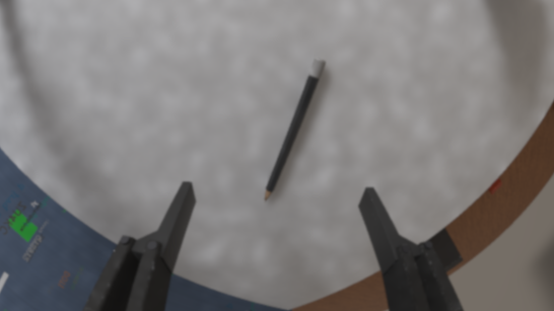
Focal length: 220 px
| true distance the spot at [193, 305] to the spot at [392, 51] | 16.3 inches |
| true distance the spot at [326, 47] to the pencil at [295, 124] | 2.3 inches |
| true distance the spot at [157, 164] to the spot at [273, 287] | 10.9 inches |
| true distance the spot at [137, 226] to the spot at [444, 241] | 69.5 inches |
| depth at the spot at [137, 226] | 9.1 inches |
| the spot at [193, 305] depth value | 11.1 inches |
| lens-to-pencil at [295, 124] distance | 6.2 inches |
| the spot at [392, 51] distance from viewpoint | 5.3 inches |
